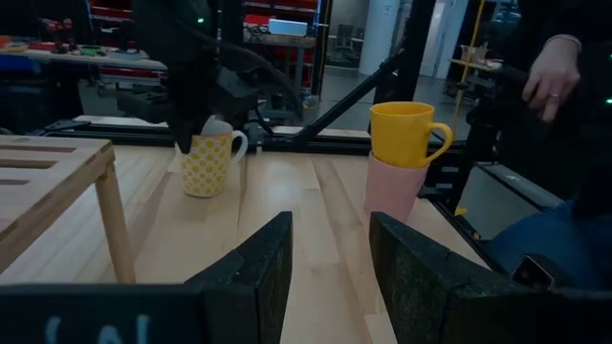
The spot at <227, 109> or the spot at <10, 183>, which one's closer? Tell me briefly.

Should be the spot at <10, 183>.

The spot at <228, 16> or the spot at <318, 71>, which one's closer? Tell me briefly.

Should be the spot at <228, 16>.

The spot at <501, 169> or the spot at <106, 230>, which one's closer? Tell me briefly.

Should be the spot at <106, 230>.

Estimate the distance between the camera and the spot at <329, 190>. Tell me briefly.

That's 56.1 cm.

I want to know how far the spot at <501, 169> is from the spot at <329, 190>. Tell me briefly.

Close to 292.4 cm.

Between the spot at <10, 183> and the spot at <106, 230>, what's the distance? Tell me briefly.

That's roughly 9.6 cm.

Distance from the spot at <318, 71> to the spot at <227, 109>? Tell me briefly.

About 346.0 cm, straight-line.

